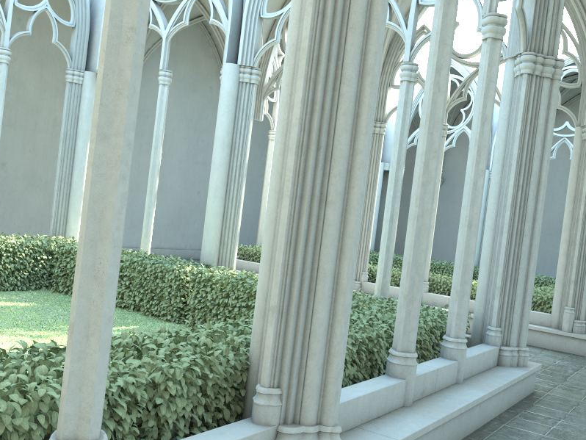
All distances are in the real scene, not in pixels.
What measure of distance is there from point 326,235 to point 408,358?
2.01 meters

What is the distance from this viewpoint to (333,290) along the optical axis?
3944 mm

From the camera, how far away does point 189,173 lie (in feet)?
69.8

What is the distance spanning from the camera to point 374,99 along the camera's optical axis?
12.9ft

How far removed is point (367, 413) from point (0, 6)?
9.70m

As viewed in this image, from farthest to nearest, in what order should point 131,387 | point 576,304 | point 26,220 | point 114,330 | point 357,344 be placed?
1. point 26,220
2. point 576,304
3. point 114,330
4. point 357,344
5. point 131,387

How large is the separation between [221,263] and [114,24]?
308 inches

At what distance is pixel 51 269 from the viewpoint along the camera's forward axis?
36.6 feet

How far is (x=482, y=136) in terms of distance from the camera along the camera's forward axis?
6491mm

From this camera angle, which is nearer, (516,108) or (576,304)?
(516,108)

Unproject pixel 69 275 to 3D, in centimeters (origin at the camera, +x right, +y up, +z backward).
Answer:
(-377, -94, -1105)

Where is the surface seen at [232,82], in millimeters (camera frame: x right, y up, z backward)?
(-942, 2136, -10197)

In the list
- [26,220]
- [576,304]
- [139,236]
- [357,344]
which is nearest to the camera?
[357,344]

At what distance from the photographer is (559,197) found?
78.6ft

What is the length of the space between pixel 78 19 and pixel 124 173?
10.8 meters

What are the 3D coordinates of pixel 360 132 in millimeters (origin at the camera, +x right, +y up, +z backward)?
(409, 525, -3917)

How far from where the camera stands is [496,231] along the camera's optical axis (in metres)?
7.89

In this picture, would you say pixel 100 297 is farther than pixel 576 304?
No

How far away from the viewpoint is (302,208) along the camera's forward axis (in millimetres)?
3856

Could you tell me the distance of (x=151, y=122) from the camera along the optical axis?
64.7ft

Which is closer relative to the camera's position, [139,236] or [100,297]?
[100,297]

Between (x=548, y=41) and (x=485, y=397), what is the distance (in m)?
4.31

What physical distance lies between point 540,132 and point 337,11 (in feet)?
15.4
